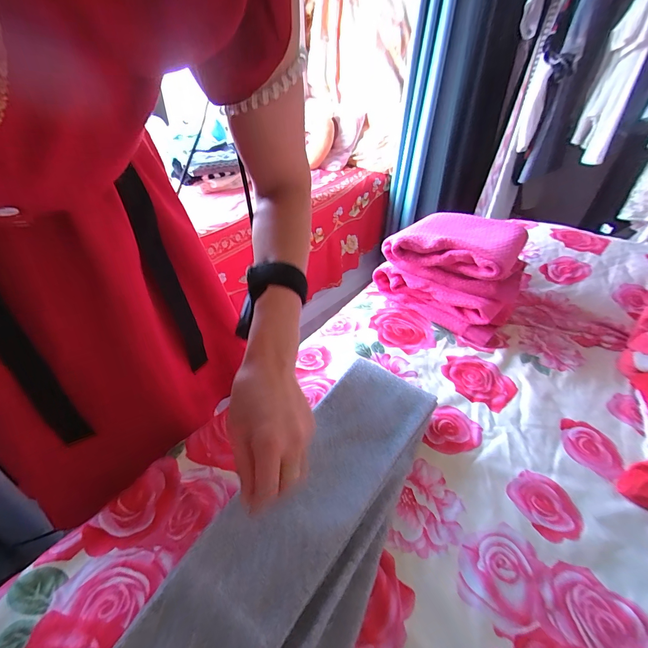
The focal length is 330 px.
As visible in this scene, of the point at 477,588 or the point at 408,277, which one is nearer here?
the point at 477,588

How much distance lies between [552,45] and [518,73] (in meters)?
0.121

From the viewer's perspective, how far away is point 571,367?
0.572 m

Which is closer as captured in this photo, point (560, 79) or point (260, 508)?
point (260, 508)

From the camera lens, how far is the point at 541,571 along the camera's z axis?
0.330m

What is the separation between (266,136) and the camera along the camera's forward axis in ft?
1.011

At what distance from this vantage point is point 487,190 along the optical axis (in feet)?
4.449

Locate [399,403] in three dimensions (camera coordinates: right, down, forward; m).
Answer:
(0.097, 0.102, 0.421)

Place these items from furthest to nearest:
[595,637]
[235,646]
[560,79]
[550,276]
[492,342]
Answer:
1. [560,79]
2. [550,276]
3. [492,342]
4. [595,637]
5. [235,646]

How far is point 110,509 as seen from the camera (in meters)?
0.362

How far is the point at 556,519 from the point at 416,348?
0.968 feet

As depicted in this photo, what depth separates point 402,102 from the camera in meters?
1.257

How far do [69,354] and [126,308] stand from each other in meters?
0.079

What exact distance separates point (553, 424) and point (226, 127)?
5.093 feet

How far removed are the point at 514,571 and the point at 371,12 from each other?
1747mm

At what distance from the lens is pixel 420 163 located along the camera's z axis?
1308mm

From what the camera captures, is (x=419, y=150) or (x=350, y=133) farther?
(x=350, y=133)

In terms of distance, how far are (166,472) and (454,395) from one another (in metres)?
0.418

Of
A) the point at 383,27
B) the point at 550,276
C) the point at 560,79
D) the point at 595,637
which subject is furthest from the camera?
the point at 383,27

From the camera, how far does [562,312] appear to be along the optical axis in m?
0.639

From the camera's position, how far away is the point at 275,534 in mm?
301

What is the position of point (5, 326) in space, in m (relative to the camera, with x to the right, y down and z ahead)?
(-0.315, 0.002, 0.319)

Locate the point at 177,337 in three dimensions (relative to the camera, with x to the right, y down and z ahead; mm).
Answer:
(-218, 21, 482)
